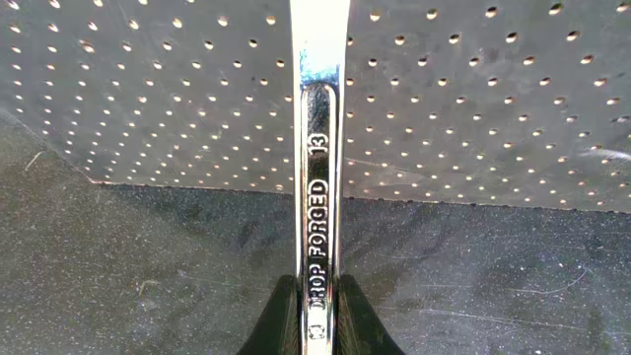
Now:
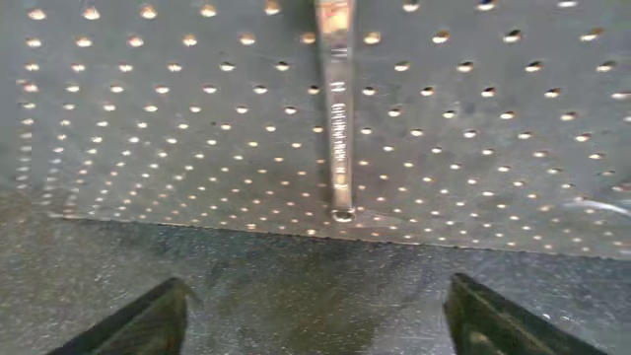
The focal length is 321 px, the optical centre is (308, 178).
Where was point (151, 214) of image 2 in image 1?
[185, 178]
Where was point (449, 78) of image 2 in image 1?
[474, 24]
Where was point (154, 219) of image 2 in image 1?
[187, 183]
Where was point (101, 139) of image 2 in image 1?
[146, 99]
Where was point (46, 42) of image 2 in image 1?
[108, 2]
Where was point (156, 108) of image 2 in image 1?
[201, 65]
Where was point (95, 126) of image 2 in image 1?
[142, 86]
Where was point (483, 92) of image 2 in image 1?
[507, 38]
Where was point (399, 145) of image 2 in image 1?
[425, 96]
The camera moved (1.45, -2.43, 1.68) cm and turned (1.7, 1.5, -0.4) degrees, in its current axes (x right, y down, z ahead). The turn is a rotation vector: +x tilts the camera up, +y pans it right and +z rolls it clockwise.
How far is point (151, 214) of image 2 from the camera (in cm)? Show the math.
Match in image 1: (185, 178)
Lens distortion: small
Without the rotation = (185, 178) rotated by (-1.7, -1.5, 0.4) degrees = (175, 187)
Disparity in y = 187 - 214 = -27 px
Pixels from centre = 187 - 178 = 9 px
Depth = (focal length · move down - pixels from centre · move ahead) / disparity = (321 · (-2.43) - 9 · 1.68) / (-27) = (-780.03 - 15.12) / (-27) = -795.15 / (-27) = 29.4 cm
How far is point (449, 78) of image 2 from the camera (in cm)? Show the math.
Match in image 1: (474, 24)
Lens distortion: small
Without the rotation = (474, 24) rotated by (-1.7, -1.5, 0.4) degrees = (462, 39)
Disparity in y = 39 - 78 = -39 px
Pixels from centre = 39 - 178 = -139 px
Depth = (focal length · move down - pixels from centre · move ahead) / disparity = (321 · (-2.43) - (-139) · 1.68) / (-39) = (-780.03 - (-233.52)) / (-39) = -546.51 / (-39) = 14.0 cm
